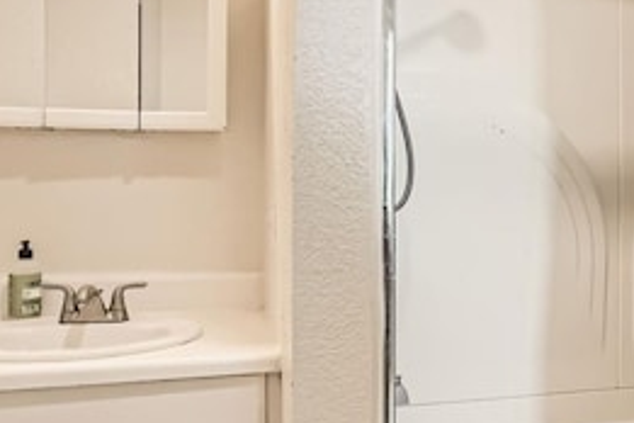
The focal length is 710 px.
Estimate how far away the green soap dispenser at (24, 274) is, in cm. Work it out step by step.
Edges: (24, 239), (24, 319)
Real span ≈ 20.4 cm
Span in the image = 319 − 239 = 80 px
Depth = focal length × real span / span in the image = 710 × 20.4 / 80 = 181.0 cm
